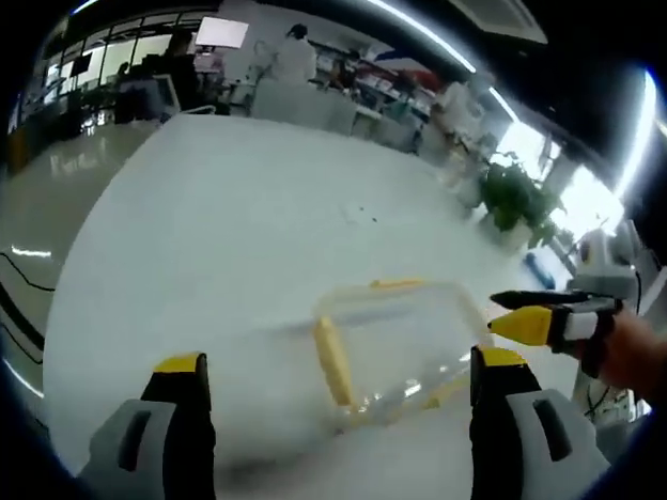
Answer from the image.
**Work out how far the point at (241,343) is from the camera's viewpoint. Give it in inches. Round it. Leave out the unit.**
7

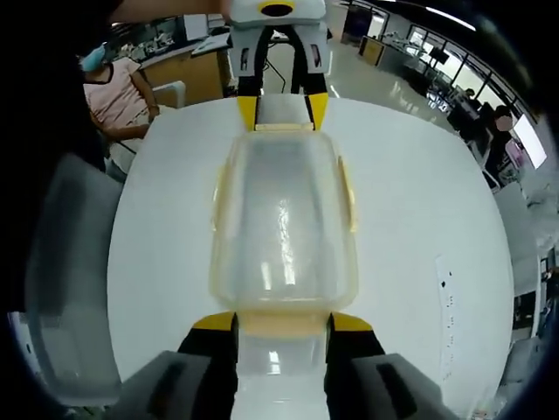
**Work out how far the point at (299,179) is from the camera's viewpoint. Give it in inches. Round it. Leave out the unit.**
8

